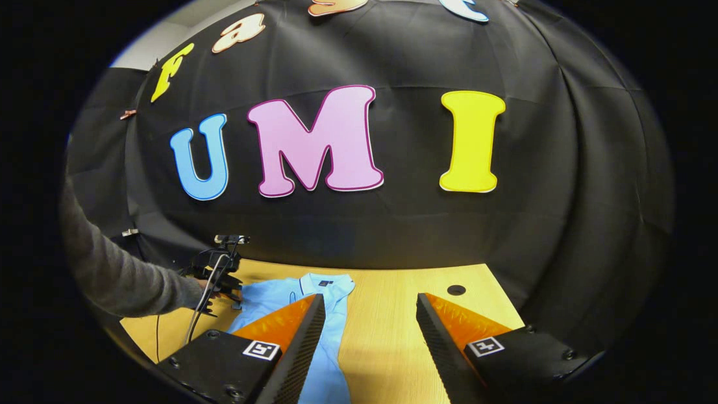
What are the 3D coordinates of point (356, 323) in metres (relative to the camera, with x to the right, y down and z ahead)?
(-0.008, 0.326, 0.417)

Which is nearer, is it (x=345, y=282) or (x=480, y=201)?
(x=480, y=201)

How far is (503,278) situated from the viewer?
56.9 centimetres

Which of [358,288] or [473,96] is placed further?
[358,288]

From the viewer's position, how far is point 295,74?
44.3cm

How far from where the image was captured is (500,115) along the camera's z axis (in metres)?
0.40

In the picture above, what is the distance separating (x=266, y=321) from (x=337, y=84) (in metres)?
0.55

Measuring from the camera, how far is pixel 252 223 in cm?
64.3

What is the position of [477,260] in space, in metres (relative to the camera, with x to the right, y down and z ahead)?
(0.394, 0.220, 0.588)

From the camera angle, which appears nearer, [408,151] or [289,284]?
[408,151]

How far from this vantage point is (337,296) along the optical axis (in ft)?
1.73

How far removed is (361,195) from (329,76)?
0.37 meters

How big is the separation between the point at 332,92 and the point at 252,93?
25.0 centimetres

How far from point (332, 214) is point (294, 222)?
0.432 feet

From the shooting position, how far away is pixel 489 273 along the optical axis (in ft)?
1.74

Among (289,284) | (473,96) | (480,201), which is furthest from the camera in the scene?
(289,284)

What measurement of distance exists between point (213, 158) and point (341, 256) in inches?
22.27

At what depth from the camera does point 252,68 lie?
43.9 centimetres

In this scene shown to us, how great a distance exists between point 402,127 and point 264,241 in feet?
2.02

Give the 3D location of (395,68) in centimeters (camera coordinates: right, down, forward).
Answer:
(8.6, -37.9, 41.3)

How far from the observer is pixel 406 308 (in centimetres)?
45.5

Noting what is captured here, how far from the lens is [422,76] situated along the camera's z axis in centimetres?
41.0

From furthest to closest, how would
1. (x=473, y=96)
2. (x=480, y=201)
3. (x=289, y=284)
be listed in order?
(x=289, y=284) > (x=480, y=201) > (x=473, y=96)
